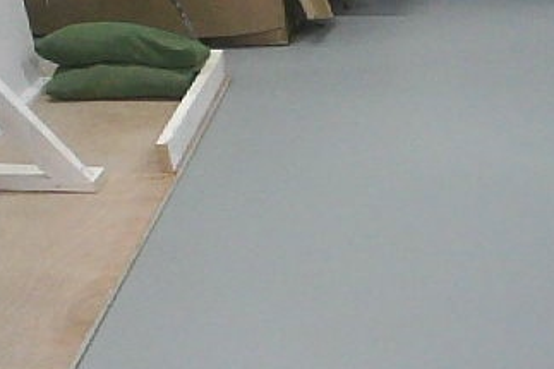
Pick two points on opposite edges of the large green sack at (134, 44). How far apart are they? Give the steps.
True span ~ 49.6 cm
Edges: (35, 42), (206, 47)
Apparent span = sqrt((206 - 35)**2 + (47 - 42)**2) = 171 px
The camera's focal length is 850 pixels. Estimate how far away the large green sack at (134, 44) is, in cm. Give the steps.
Depth = focal length * true span / apparent span = 850 * 49.6 / 171 = 246.5 cm
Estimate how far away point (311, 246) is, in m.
1.874
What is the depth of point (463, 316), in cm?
165.5
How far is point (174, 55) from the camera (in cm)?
245.0
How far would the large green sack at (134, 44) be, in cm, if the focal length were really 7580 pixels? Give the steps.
Depth = focal length * true span / apparent span = 7580 * 49.6 / 171 = 2198.6 cm
